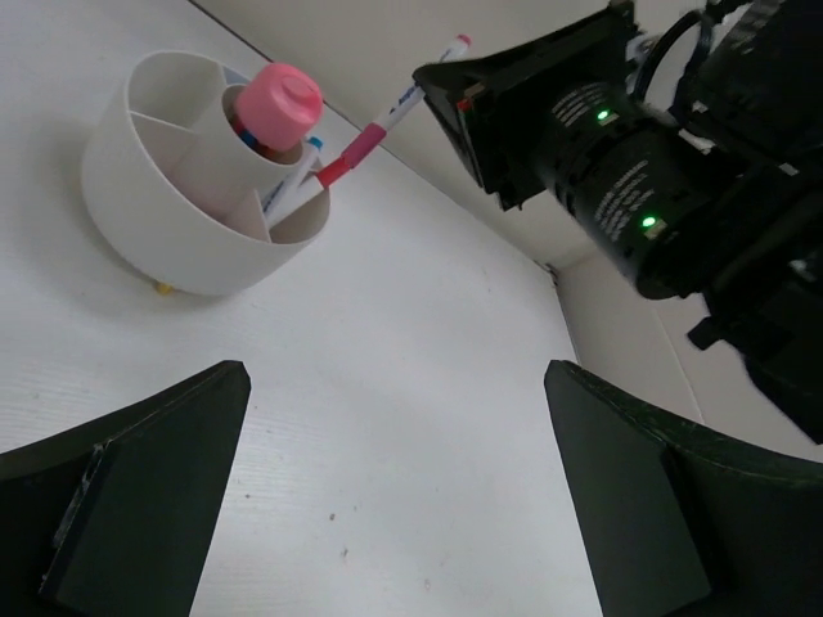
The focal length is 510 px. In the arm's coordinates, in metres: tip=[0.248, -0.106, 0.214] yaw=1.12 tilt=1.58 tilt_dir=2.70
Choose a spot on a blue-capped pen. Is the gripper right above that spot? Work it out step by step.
Blue-capped pen: pixel (309, 152)
Spot straight below the gripper: (113, 526)
Gap right in the picture: about 0.005 m
Gap up in the picture: about 0.231 m
Picture right, in the arm's axes = (cos(yaw), sin(yaw)) = (cos(1.12), sin(1.12)) = (0.436, 0.900)
Picture up, in the arm's axes = (-sin(yaw), cos(yaw)) = (-0.900, 0.436)
Move = gap right * picture right + gap up * picture up = 0.005 * (0.436, 0.900) + 0.231 * (-0.900, 0.436) = (-0.206, 0.105) m
New position = tip + move = (0.248, -0.106) + (-0.206, 0.105) = (0.042, -0.001) m
Length of the move = sqrt((-0.206)^2 + 0.105^2) = 0.231 m
Lined up (within 0.02 m)? 0.231 >= 0.02, so no
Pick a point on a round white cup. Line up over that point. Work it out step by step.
Round white cup: pixel (142, 206)
Spot straight below the gripper: (113, 526)
Gap right in the picture: about -0.065 m (as if seen from straight overhead; perspective puts the point's pixel right of the landing spot)
Gap up in the picture: about 0.146 m
Picture right, in the arm's axes = (cos(yaw), sin(yaw)) = (cos(1.12), sin(1.12)) = (0.436, 0.900)
Picture up, in the arm's axes = (-sin(yaw), cos(yaw)) = (-0.900, 0.436)
Move = gap right * picture right + gap up * picture up = -0.065 * (0.436, 0.900) + 0.146 * (-0.900, 0.436) = (-0.160, 0.005) m
New position = tip + move = (0.248, -0.106) + (-0.160, 0.005) = (0.088, -0.101) m
Length of the move = sqrt((-0.160)^2 + 0.005^2) = 0.160 m
Already lined up (within 0.02 m)? 0.160 >= 0.02, so no
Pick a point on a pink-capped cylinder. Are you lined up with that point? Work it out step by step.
Pink-capped cylinder: pixel (280, 100)
Spot straight below the gripper: (113, 526)
Gap right in the picture: about -0.037 m (as if seen from straight overhead; perspective puts the point's pixel right of the landing spot)
Gap up in the picture: about 0.194 m
Picture right, in the arm's axes = (cos(yaw), sin(yaw)) = (cos(1.12), sin(1.12)) = (0.436, 0.900)
Picture up, in the arm's axes = (-sin(yaw), cos(yaw)) = (-0.900, 0.436)
Move = gap right * picture right + gap up * picture up = -0.037 * (0.436, 0.900) + 0.194 * (-0.900, 0.436) = (-0.191, 0.051) m
New position = tip + move = (0.248, -0.106) + (-0.191, 0.051) = (0.057, -0.055) m
Length of the move = sqrt((-0.191)^2 + 0.051^2) = 0.198 m
Lined up (within 0.02 m)? 0.198 >= 0.02, so no
